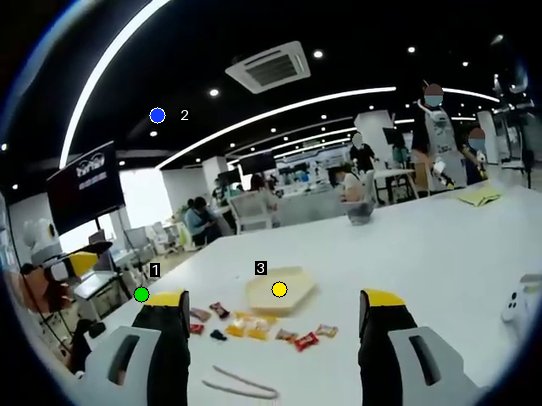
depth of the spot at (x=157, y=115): 2.49 meters
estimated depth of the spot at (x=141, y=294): 0.59 meters
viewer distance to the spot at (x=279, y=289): 0.49 meters
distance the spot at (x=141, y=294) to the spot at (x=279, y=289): 0.66 meters
